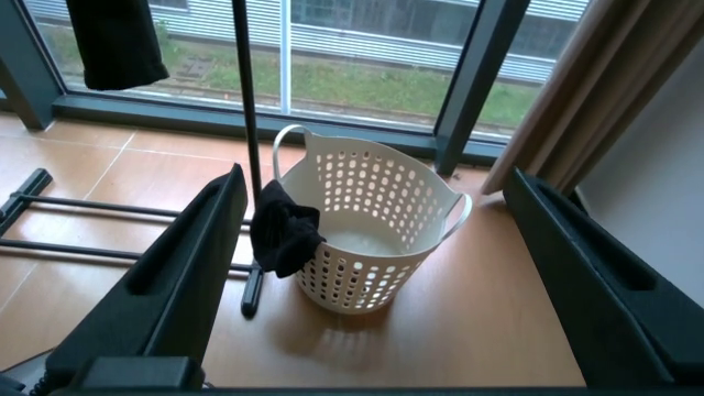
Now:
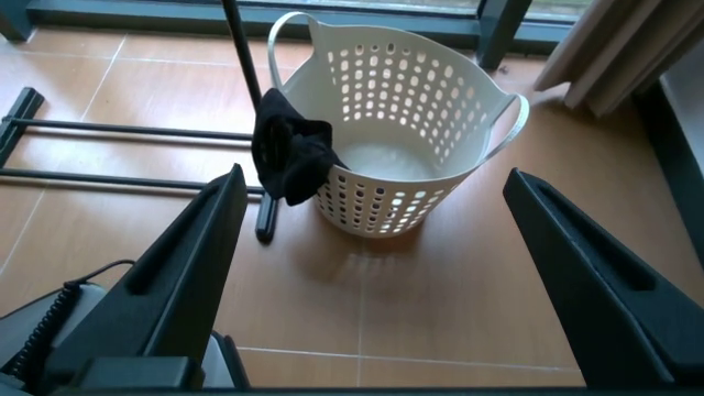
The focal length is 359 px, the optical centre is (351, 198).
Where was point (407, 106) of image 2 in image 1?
[378, 201]
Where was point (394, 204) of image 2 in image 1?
[369, 278]
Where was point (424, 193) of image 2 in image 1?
[394, 268]
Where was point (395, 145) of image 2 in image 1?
[368, 233]
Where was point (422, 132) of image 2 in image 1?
[391, 223]
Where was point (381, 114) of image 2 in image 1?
[356, 207]
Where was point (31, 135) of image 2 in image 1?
[33, 210]
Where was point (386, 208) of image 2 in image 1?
[362, 282]
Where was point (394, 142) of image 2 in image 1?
[367, 231]
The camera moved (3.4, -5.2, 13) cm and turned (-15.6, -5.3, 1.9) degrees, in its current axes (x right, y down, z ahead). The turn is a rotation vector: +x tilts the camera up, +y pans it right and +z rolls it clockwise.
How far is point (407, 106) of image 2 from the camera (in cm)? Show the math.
Match in image 1: (378, 201)
Lens distortion: small
Without the rotation = (378, 201) rotated by (15.6, 5.3, -1.9) degrees = (412, 99)
Shift in y = 99 - 106 = -7 px, too small to triangulate
Depth by eye: about 85.8 cm
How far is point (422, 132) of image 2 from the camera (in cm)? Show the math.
Match in image 1: (391, 223)
Lens distortion: small
Without the rotation = (391, 223) rotated by (15.6, 5.3, -1.9) degrees = (426, 122)
Shift in y = 122 - 132 = -10 px
Pixels from centre = 122 - 198 = -76 px
Depth = (focal length * move down - pixels from centre * move ahead) / shift = (359 * (-5.2) - (-76) * 13) / (-10) = (-1866.8 - (-988)) / (-10) = -878.8 / (-10) = 87.9 cm
